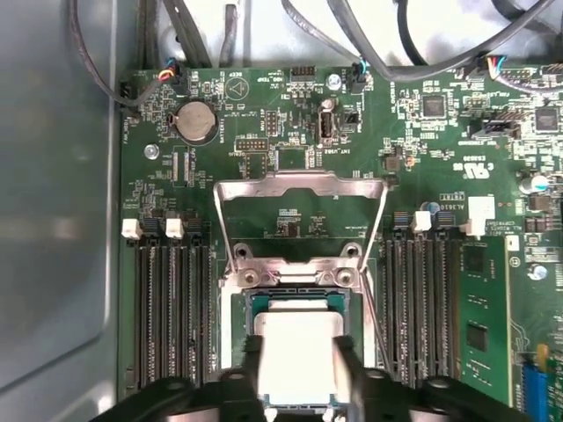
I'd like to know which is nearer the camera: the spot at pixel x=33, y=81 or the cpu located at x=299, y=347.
spot at pixel x=33, y=81
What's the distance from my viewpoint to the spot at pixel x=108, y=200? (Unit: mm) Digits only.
173
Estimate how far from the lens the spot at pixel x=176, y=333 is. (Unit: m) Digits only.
0.173
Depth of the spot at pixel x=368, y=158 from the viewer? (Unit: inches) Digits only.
7.0
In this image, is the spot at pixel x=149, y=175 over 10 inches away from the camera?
Nope
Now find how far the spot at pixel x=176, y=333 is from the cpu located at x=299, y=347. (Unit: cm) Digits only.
6.2
